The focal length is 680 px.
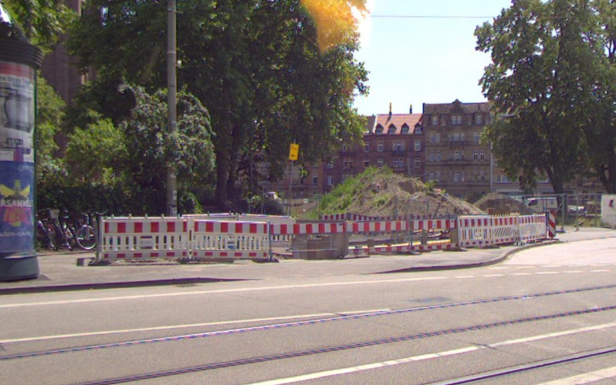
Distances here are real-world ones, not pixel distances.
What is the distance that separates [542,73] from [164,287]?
197 ft

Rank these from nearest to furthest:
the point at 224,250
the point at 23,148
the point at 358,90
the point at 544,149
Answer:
the point at 23,148 → the point at 224,250 → the point at 358,90 → the point at 544,149

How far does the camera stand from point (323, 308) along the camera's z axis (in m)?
9.16

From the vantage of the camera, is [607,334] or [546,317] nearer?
[607,334]

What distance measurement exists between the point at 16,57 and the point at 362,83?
24.3 m

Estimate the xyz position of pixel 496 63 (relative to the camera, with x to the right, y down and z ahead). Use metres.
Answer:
(17.35, -11.39, 61.78)

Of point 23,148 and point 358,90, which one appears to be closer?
point 23,148

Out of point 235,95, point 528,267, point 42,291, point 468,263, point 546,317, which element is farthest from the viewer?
point 235,95

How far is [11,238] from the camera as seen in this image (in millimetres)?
12799

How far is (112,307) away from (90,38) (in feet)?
80.4

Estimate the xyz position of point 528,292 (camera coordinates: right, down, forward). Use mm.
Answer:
(3456, 1496, 10541)

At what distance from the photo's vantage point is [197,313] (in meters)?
8.70

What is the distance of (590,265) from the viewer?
15.1 m

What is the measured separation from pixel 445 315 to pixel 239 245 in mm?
13258

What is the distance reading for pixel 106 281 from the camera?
12747 mm

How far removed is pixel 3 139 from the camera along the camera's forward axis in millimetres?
12636

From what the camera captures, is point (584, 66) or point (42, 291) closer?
point (42, 291)

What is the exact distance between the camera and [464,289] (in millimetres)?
10756

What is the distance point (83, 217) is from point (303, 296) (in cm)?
1230

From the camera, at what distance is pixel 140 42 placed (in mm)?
28733

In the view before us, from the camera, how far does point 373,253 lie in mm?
19054

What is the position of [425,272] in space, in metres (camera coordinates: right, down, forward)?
(2.44, 1.61, 14.03)

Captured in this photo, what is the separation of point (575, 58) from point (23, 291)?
51.0 m
